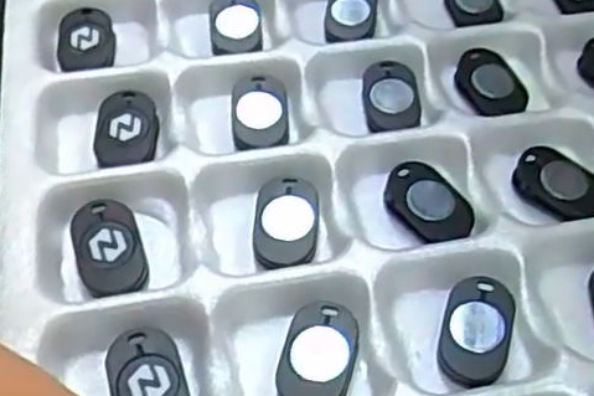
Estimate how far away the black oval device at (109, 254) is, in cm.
21.9
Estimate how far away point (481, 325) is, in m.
0.21
